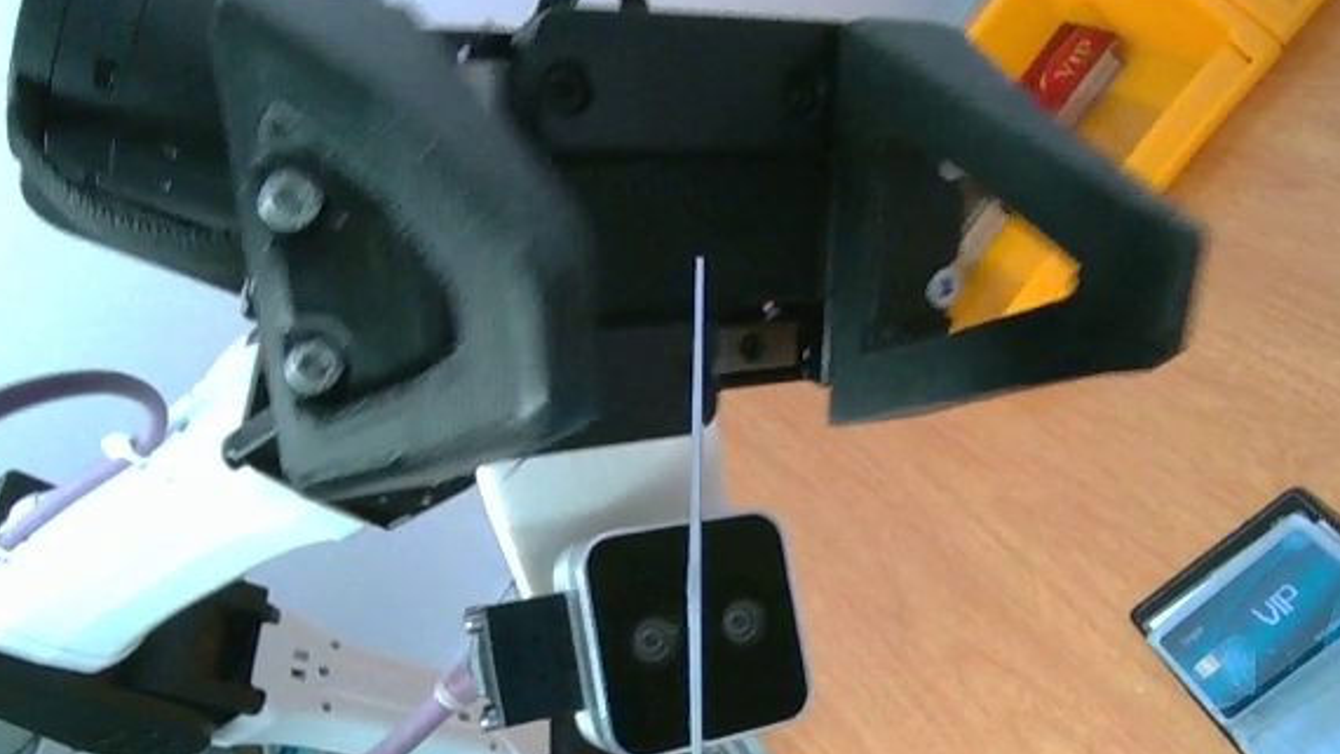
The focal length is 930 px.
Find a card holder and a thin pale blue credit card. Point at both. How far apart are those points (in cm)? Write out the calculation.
Card holder: at (1315, 654), depth ≈ 41.7 cm
Thin pale blue credit card: at (1294, 602), depth ≈ 43.3 cm
Difference in the image plane ≈ 2.2 cm
Depth difference = 43.3 − 41.7 = 1.6 cm
Straight-line distance = √(difference in the image plane² + depth difference²) = √(2.2² + 1.6²) = 2.7 cm
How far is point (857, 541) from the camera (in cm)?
65.0
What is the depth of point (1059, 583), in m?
0.533
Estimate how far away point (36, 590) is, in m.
0.342
